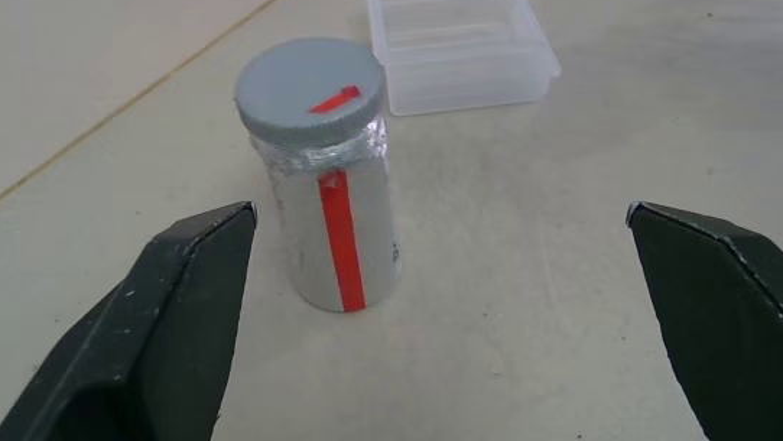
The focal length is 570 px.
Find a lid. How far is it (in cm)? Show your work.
Pixel: (311, 91)
Opposite edges: (236, 91), (383, 91)
Size in pixels = 383 − 236 = 147 px
Physical size ≈ 5.0 cm
Depth = focal length × physical size / size in pixels = 570 × 5.0 / 147 = 19.4 cm
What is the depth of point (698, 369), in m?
0.082
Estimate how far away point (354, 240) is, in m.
0.217
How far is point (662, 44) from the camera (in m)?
0.362
